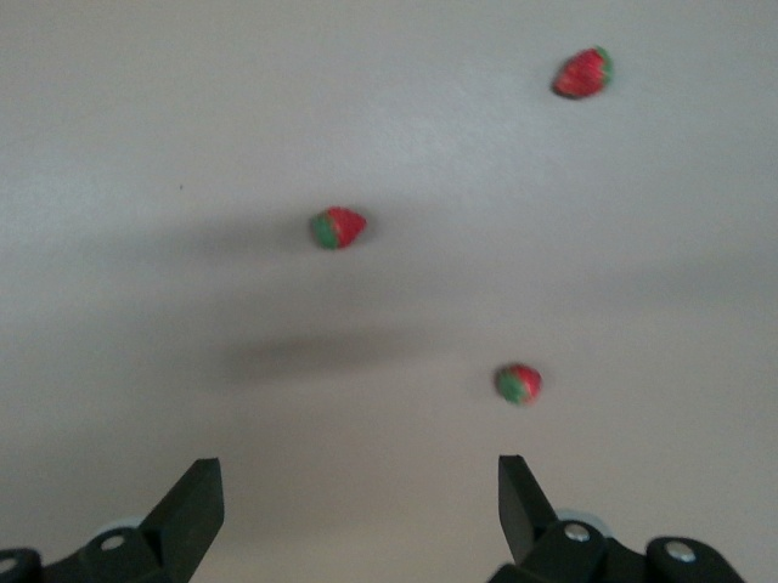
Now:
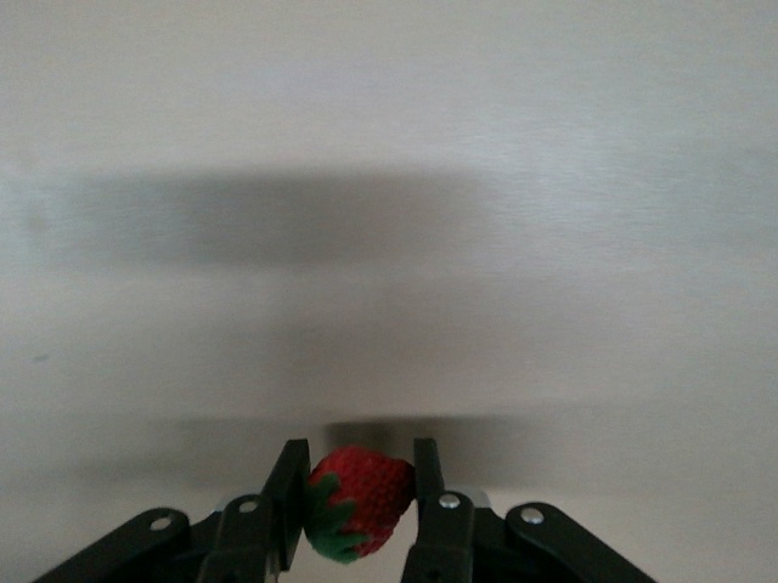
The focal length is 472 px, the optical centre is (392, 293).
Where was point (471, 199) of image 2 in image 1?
[375, 82]
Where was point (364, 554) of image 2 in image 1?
[345, 235]
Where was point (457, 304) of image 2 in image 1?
[376, 131]
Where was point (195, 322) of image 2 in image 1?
[258, 155]
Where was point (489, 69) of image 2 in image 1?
[375, 23]
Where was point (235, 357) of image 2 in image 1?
[278, 170]
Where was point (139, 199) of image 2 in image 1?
[227, 99]
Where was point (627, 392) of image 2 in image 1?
[457, 164]
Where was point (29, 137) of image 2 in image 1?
[175, 75]
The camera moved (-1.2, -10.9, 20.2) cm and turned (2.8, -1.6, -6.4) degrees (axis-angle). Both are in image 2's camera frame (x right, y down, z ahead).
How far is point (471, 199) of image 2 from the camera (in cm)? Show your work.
In image 1: (375, 82)
Lens distortion: small
With the camera's turn undone = (375, 82) rotated by (-2.8, 1.6, 6.4) degrees = (410, 109)
Disparity in y = 109 - 199 = -90 px
Pixels from centre = 109 - 293 = -184 px
Depth = (focal length × move down - pixels from centre × move ahead) / disparity = (472 × (-10.9) - (-184) × 20.2) / (-90) = (-5144.8 - (-3716.8)) / (-90) = -1428 / (-90) = 15.9 cm
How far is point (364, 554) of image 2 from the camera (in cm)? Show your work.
In image 1: (345, 235)
Lens distortion: small
With the camera's turn undone = (345, 235) rotated by (-2.8, 1.6, 6.4) degrees = (364, 254)
Disparity in y = 254 - 554 = -300 px
Pixels from centre = 254 - 293 = -39 px
Depth = (focal length × move down - pixels from centre × move ahead) / disparity = (472 × (-10.9) - (-39) × 20.2) / (-300) = (-5144.8 - (-787.8)) / (-300) = -4357 / (-300) = 14.5 cm
